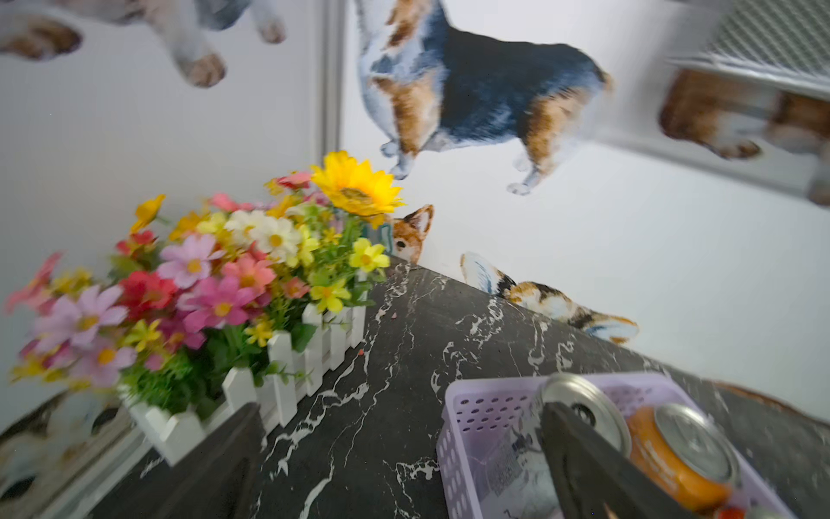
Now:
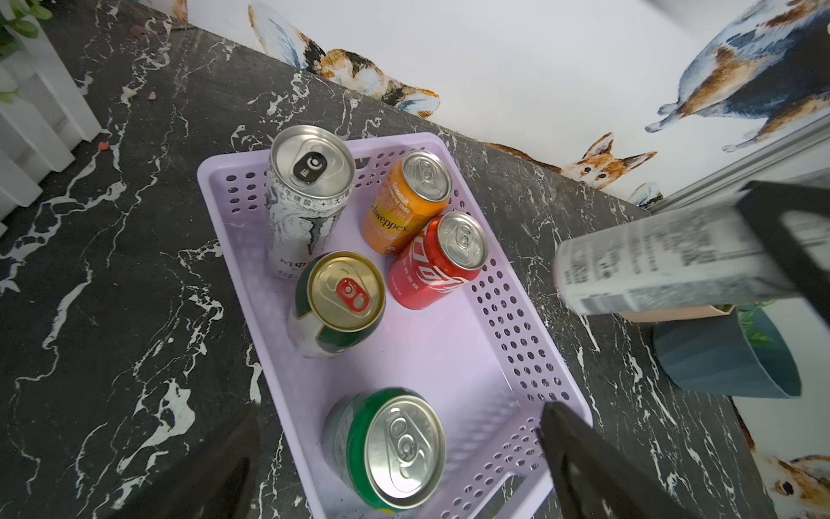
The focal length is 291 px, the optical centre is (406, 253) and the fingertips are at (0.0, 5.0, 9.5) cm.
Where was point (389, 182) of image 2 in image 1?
[636, 438]
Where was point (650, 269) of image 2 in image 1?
out of view
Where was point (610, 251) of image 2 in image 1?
out of view
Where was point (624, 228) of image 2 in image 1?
out of view
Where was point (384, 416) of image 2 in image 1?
out of view
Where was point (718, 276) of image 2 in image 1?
out of view
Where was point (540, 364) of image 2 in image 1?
out of view
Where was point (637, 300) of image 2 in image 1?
out of view
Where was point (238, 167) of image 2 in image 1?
[473, 393]
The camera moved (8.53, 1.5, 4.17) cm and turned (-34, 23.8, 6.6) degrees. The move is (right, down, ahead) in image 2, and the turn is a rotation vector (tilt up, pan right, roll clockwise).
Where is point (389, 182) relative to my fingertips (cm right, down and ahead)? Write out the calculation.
In image 1: (636, 438)
Lens distortion: small
Corrected for the turn = (636, 438) rotated by (34, -23.8, -6.6) degrees = (469, 217)
Disparity in x = 469 - 389 = 80 px
Pixels from centre = 469 - 406 = 63 px
Depth = (focal length * move right - pixels from centre * move ahead) / disparity = (291 * 8.53 - 63 * 4.17) / 80 = (2482.23 - 262.71) / 80 = 2219.52 / 80 = 27.7 cm
Right of the camera: about -1.6 cm
Down from the camera: about -6.4 cm
From the fingertips = (right, down, depth) - fingertips = (-1.6, -6.4, 27.7) - (0.0, 5.0, 9.5) = (-1.6, -11.4, 18.2) cm
Would the fingertips close on that exact spot? no
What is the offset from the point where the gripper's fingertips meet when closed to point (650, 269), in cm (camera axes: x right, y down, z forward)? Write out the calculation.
In image 1: out of view, so can't triangulate
Depth: about 18.8 cm
Right of the camera = (x - centre x) * depth / focal length = (650 - 406) * 18.8 / 291 = 15.8 cm
Down from the camera = (y - centre y) * depth / focal length = (269 - 253) * 18.8 / 291 = 1.0 cm
From the fingertips = (right, down, depth) - fingertips = (15.8, 1.0, 18.8) - (0.0, 5.0, 9.5) = (15.8, -4.0, 9.3) cm
Would the fingertips close on that exact spot? no
